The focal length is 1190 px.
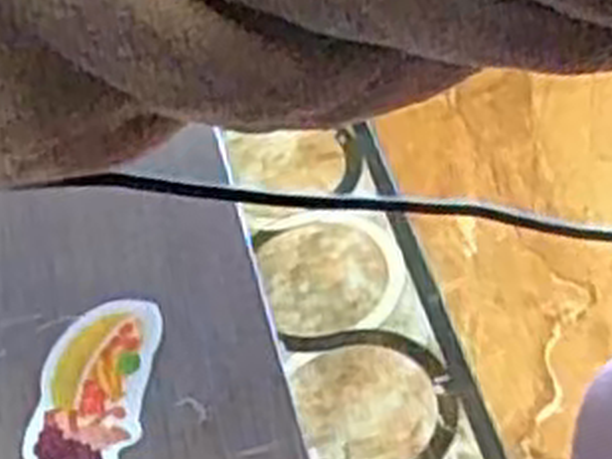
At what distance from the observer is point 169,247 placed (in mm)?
421

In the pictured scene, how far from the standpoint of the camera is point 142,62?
28.7cm

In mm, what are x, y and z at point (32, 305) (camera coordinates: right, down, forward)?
(-91, 25, 407)

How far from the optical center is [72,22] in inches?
10.93

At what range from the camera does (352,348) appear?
93.8 centimetres

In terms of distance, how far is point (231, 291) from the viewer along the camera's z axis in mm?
408

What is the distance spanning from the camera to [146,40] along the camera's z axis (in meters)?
0.283

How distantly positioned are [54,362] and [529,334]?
59.3 cm

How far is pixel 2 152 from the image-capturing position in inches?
11.76

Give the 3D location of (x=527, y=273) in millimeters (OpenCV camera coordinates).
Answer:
(181, 35, 971)

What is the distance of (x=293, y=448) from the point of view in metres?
0.361

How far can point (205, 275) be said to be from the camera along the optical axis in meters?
0.413

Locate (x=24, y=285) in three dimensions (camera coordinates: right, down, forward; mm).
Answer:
(-94, 18, 412)

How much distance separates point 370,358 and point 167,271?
534 millimetres
